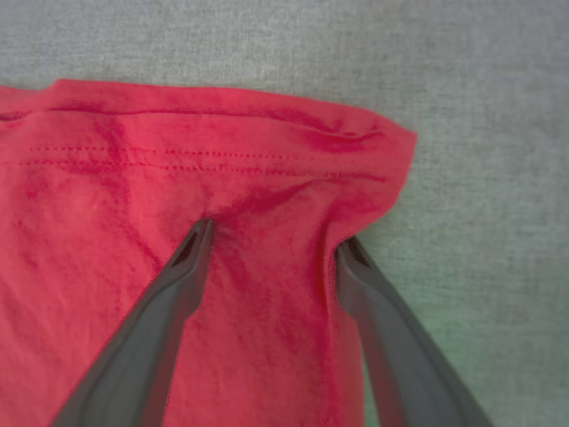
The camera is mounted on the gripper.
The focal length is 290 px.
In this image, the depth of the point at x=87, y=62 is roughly 10.9 centimeters.
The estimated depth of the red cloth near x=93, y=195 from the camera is 10.6 centimeters.
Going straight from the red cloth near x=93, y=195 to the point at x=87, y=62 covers 5.5 centimeters.
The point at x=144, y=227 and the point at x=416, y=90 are 10.9 centimeters apart.
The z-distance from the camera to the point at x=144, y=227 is 10.5 centimeters.
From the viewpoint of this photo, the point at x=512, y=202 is 9.7 centimeters away.
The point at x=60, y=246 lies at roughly 10.9 centimeters from the camera.
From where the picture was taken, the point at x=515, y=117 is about 9.6 centimeters away.
